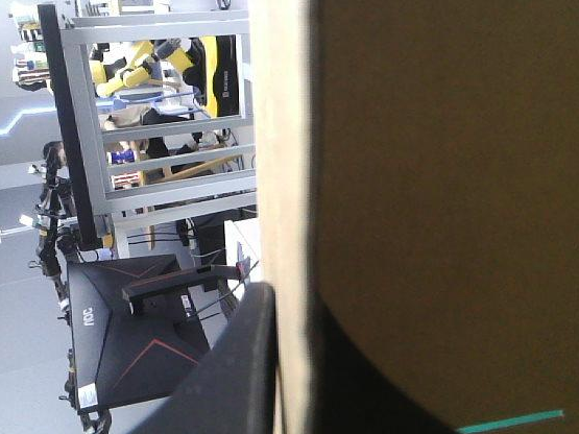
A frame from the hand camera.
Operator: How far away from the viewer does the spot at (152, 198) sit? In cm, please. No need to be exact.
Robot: The camera is 245 centimetres from the spot at (152, 198).
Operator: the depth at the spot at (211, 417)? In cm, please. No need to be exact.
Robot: Its depth is about 7 centimetres.
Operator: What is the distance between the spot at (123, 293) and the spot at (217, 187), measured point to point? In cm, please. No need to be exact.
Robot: They're about 82 centimetres apart.
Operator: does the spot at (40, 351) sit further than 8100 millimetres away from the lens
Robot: No.
